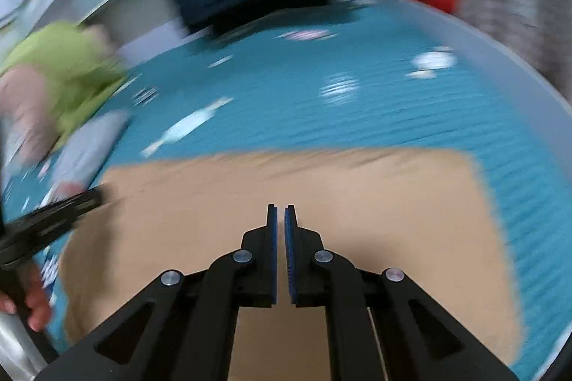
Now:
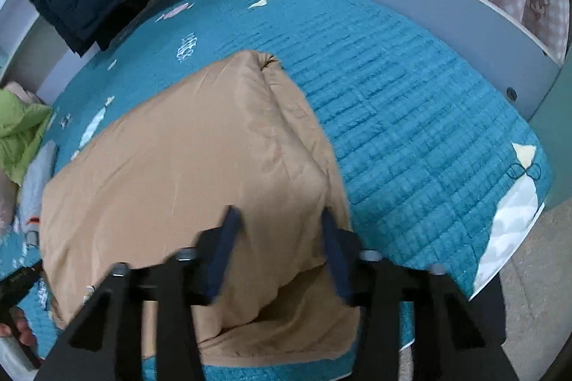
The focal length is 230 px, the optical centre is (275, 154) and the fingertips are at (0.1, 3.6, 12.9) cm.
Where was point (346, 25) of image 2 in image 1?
[521, 142]
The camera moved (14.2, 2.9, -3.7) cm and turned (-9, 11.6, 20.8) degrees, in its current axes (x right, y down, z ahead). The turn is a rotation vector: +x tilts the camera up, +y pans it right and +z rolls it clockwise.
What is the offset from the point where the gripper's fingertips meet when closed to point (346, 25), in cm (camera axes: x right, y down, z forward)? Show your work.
In image 1: (521, 142)
Lens distortion: too large to triangulate
Depth: about 25.3 cm
Right of the camera: about 9.1 cm
Down from the camera: about -16.7 cm
From the fingertips = (right, down, depth) - fingertips = (9.1, -16.7, 25.3) - (0.1, 3.6, 12.9) = (9.0, -20.3, 12.4) cm
Between the fingers? no
